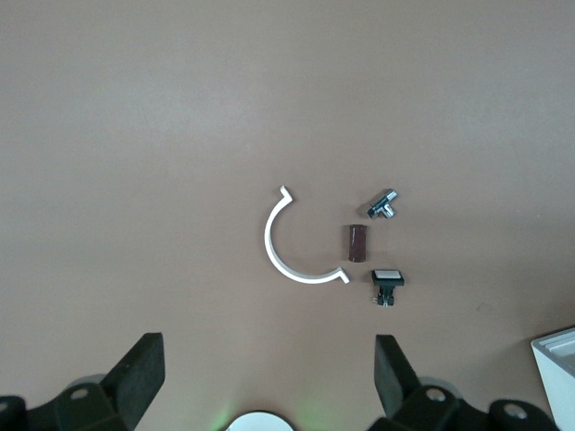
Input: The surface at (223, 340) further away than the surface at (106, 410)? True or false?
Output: True
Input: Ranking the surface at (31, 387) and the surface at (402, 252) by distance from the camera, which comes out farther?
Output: The surface at (31, 387)
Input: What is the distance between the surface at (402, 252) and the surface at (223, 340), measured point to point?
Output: 36.9 centimeters
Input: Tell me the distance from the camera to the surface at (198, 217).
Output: 63.9 centimeters
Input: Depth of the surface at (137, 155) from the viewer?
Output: 62.6 centimeters
